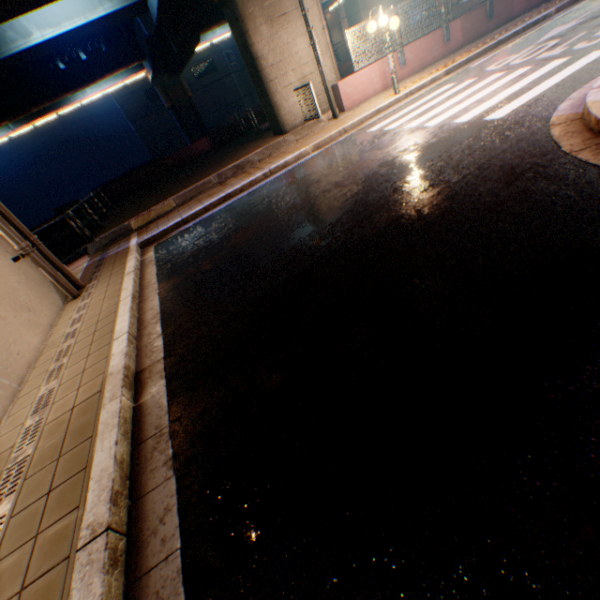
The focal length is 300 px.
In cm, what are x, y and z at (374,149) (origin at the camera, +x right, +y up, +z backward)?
(178, 359, -716)

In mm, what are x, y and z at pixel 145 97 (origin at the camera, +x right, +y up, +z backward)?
(-21719, 28453, -42250)

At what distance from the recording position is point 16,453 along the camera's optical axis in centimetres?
311

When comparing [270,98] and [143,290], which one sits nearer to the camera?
[143,290]

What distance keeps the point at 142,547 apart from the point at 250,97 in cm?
5943

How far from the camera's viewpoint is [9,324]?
477cm

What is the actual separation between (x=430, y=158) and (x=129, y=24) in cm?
2957

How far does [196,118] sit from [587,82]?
40015 millimetres

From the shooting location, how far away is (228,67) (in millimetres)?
44781

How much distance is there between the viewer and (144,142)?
4778 centimetres

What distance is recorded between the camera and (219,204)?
29.3 feet

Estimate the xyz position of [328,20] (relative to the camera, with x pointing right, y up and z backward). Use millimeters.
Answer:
(3619, 35418, -37969)

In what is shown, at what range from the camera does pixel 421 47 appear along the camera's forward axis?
11742 mm

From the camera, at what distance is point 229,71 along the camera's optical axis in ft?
148

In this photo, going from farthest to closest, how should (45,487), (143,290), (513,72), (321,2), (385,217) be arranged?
1. (321,2)
2. (513,72)
3. (143,290)
4. (385,217)
5. (45,487)

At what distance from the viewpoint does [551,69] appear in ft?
21.3

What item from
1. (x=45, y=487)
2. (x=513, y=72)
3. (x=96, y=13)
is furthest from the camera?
(x=96, y=13)

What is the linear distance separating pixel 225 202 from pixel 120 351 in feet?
20.3

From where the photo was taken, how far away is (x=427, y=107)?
27.1ft

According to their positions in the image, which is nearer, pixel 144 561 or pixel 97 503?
pixel 144 561

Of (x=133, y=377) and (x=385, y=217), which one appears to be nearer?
(x=133, y=377)

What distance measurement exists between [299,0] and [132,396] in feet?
39.7

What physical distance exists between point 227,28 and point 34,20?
22.2 m
